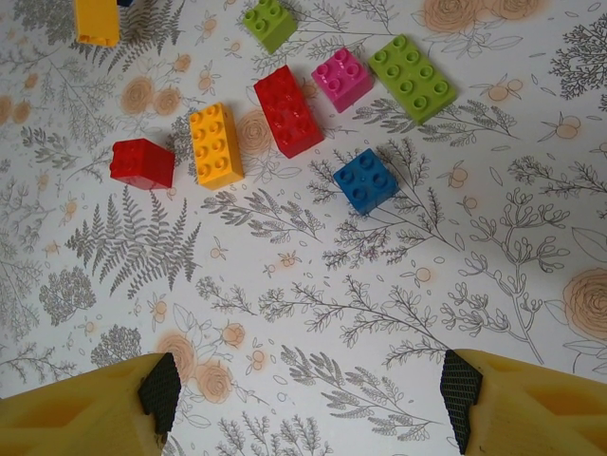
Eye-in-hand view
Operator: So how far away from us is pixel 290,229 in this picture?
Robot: I'd say 27.9 centimetres.
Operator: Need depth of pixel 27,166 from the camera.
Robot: It's about 40.5 centimetres away.
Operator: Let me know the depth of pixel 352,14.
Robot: 29.3 centimetres or so.
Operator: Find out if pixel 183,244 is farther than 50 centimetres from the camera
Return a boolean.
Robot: false
